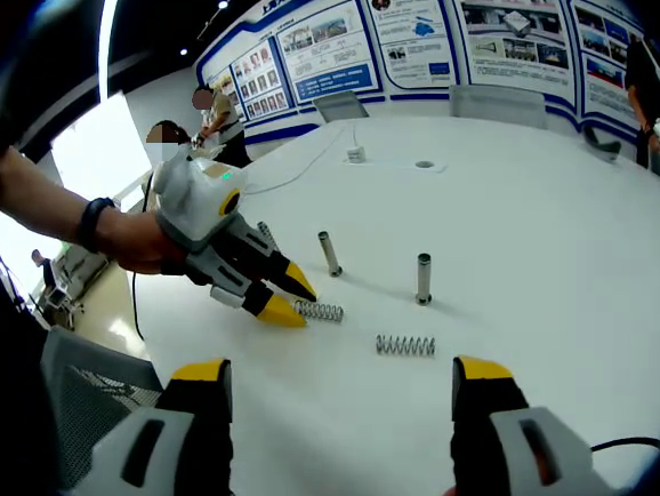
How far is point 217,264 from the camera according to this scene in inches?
7.95

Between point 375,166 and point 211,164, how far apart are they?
416 mm

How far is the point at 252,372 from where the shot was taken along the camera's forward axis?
0.688 ft

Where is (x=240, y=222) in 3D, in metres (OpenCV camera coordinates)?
(-0.096, -0.027, 0.244)

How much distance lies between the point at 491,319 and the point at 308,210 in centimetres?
34.3

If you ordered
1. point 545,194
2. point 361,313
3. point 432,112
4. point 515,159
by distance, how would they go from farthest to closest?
point 432,112 > point 515,159 > point 545,194 > point 361,313

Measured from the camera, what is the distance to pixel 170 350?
0.830 ft

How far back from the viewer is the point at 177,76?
2.946 m

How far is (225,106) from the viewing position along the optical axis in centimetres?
182.6

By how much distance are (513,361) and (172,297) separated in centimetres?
47.1

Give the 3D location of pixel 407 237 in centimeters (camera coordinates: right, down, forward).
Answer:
(10.2, -1.4, 30.7)

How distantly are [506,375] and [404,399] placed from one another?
11.7 centimetres

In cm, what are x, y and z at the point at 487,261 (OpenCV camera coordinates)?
(18.1, 1.5, 23.6)

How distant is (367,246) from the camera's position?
31.5 centimetres

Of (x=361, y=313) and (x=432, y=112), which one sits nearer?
(x=361, y=313)

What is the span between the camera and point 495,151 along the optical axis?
1.521 feet

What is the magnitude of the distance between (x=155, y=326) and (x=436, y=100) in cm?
233.0

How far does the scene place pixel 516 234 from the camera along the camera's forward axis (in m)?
0.249

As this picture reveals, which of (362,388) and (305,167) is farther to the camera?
(305,167)

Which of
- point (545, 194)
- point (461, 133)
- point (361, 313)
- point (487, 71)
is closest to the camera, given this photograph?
point (361, 313)

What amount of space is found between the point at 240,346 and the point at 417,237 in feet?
0.841

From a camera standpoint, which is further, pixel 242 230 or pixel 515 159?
pixel 515 159

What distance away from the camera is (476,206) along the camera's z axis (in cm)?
31.6
